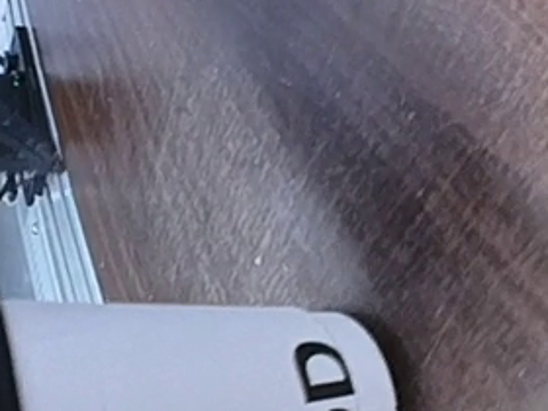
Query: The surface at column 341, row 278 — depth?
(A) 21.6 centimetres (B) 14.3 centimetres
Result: (A) 21.6 centimetres
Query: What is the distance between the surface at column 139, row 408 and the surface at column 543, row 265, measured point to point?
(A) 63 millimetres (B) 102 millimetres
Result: (B) 102 millimetres
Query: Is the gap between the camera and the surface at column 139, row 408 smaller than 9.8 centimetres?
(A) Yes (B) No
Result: (B) No
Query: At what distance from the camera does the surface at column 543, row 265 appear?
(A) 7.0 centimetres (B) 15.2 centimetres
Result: (B) 15.2 centimetres
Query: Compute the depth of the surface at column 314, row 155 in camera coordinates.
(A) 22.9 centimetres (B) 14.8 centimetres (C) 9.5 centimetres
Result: (A) 22.9 centimetres
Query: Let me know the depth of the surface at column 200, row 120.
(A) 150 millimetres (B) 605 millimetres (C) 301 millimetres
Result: (C) 301 millimetres
